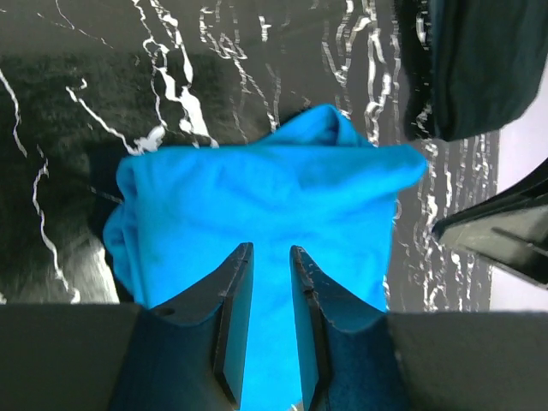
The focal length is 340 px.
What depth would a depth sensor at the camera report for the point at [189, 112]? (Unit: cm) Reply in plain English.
From where the picture was taken, the point at [189, 112] is about 21cm away.

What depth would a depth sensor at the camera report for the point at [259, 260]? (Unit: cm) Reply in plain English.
From where the picture was taken, the point at [259, 260] is about 23cm away.

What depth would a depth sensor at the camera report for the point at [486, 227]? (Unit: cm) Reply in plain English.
From where the picture was taken, the point at [486, 227] is about 23cm away.

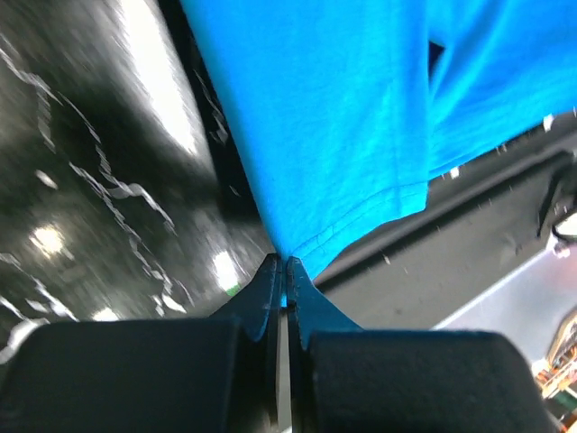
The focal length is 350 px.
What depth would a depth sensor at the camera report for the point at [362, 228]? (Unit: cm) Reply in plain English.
From where the picture was taken, the point at [362, 228] is about 20cm away.

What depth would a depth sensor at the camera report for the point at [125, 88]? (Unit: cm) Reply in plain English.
From where the picture was taken, the point at [125, 88] is about 12cm away.

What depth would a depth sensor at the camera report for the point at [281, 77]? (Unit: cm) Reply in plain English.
From where the picture was taken, the point at [281, 77] is about 14cm away.

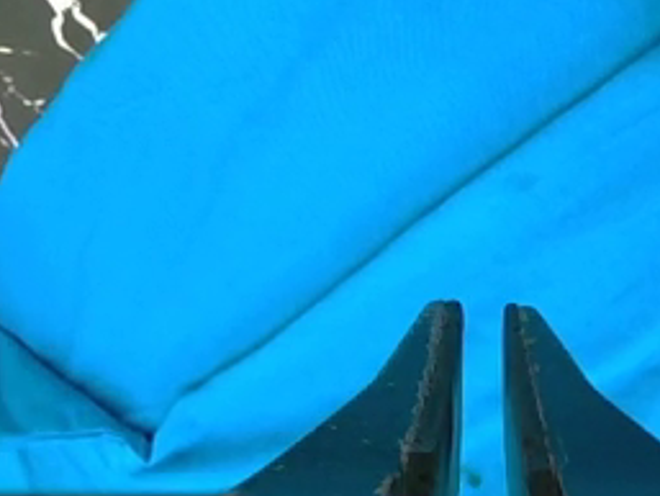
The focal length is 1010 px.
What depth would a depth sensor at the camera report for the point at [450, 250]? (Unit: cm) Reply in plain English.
From where the picture was taken, the point at [450, 250] is about 30cm away.

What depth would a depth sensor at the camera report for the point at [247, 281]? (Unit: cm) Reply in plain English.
From where the picture was taken, the point at [247, 281] is about 36cm away.

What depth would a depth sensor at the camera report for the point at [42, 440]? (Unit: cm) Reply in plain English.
From where the picture was taken, the point at [42, 440] is about 46cm away.

